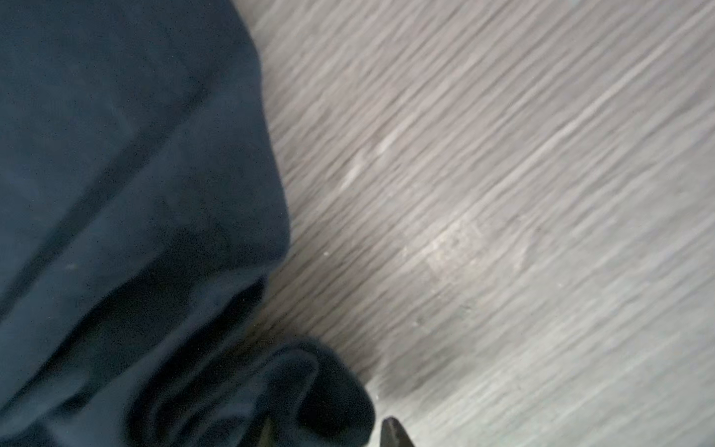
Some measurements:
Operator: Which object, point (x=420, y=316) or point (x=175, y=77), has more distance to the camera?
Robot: point (x=420, y=316)
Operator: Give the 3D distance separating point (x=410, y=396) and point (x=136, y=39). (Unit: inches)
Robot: 4.5
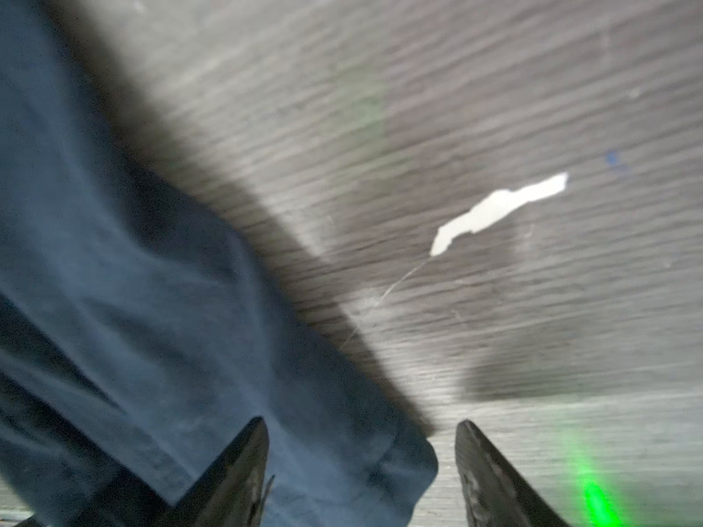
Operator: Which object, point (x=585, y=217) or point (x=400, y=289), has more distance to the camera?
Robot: point (x=400, y=289)
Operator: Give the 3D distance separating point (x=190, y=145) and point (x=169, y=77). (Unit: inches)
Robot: 0.6
